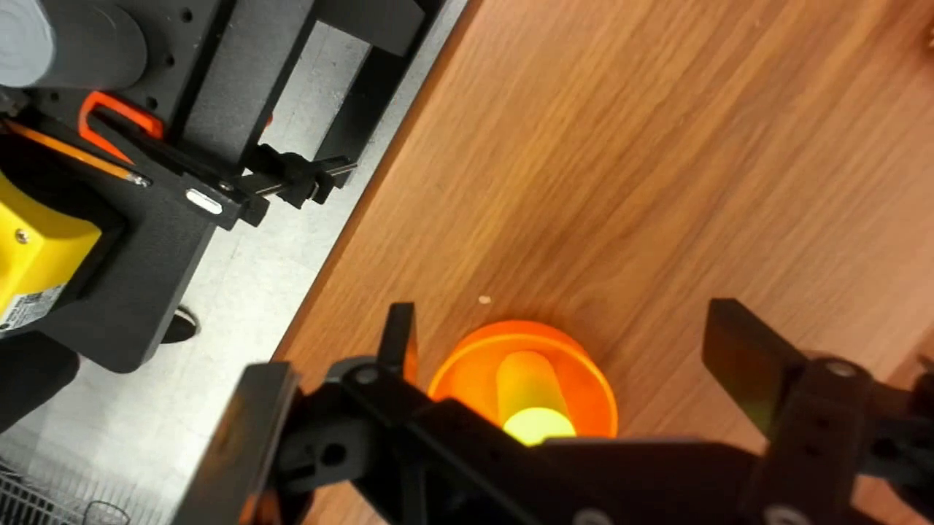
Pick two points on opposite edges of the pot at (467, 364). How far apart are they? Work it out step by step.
True size ≈ 8.5 cm
Edges: (456, 344), (617, 424)
Size in pixels = √((617 − 456)² + (424 − 344)²) = 180 px
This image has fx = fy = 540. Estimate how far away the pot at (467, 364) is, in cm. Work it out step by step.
Distance from the camera = focal length × true size ÷ size in pixels = 540 × 8.5 ÷ 180 = 25.5 cm
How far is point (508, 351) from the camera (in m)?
0.268
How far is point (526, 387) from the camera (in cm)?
21.7
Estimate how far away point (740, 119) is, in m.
0.232
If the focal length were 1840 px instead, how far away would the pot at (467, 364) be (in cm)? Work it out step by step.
Distance from the camera = focal length × true size ÷ size in pixels = 1840 × 8.5 ÷ 180 = 86.9 cm
